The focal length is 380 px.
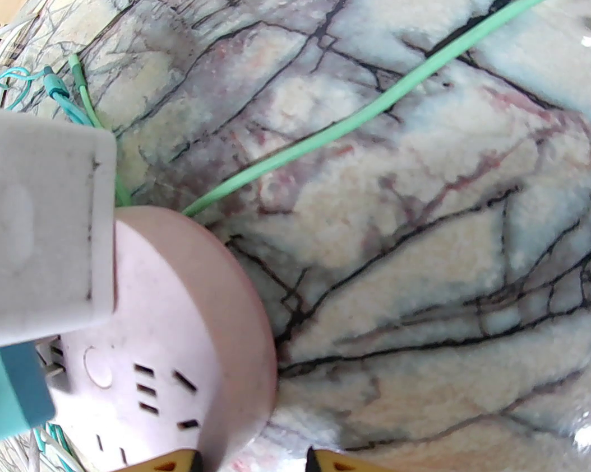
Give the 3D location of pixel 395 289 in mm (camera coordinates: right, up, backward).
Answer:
(26, -13, -94)

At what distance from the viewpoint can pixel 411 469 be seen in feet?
0.29

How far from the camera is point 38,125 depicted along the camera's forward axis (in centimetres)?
7.0

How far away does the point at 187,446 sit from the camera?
87mm

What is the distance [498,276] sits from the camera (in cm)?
8.1

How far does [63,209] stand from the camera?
0.255 ft

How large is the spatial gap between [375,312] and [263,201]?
0.05m

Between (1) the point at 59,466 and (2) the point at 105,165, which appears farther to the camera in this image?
(1) the point at 59,466

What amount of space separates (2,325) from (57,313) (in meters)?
0.02

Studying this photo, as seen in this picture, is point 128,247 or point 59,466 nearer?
point 128,247

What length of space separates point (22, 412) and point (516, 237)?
0.15 meters

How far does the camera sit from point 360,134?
0.10 meters

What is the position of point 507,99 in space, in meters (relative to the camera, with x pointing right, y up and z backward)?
(0.056, 0.035, -0.080)

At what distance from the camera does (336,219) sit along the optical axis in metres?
0.10

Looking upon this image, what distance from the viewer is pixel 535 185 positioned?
0.253 feet

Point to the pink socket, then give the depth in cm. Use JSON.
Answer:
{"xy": [175, 317], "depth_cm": 8.3}

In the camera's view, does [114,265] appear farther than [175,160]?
No

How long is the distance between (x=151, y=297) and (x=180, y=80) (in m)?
0.09
